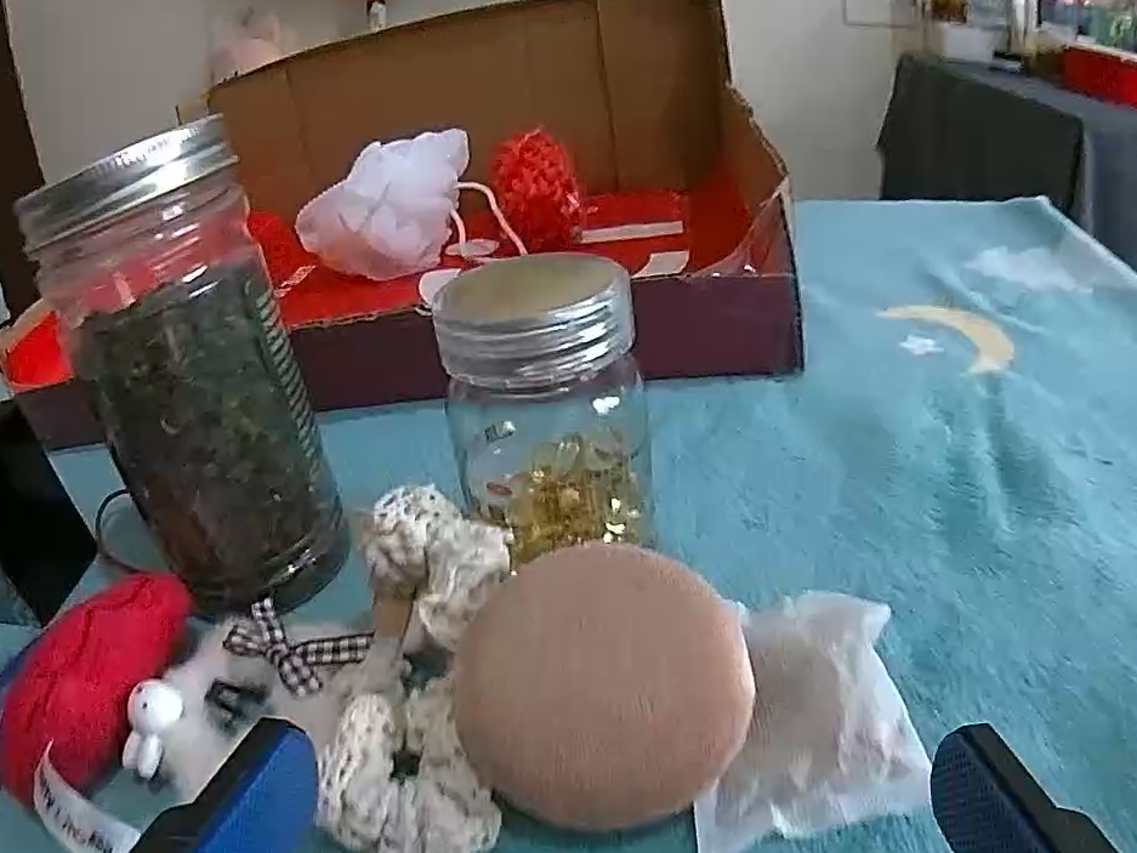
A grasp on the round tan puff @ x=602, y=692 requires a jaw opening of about 2.1 in.
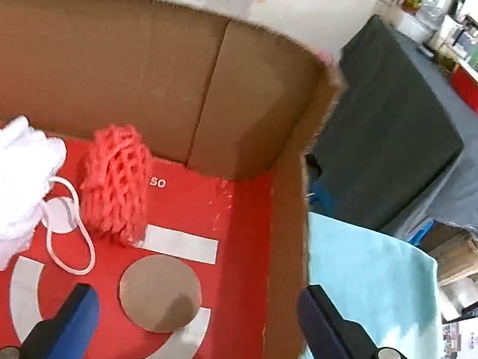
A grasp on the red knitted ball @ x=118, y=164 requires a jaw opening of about 1.7 in.
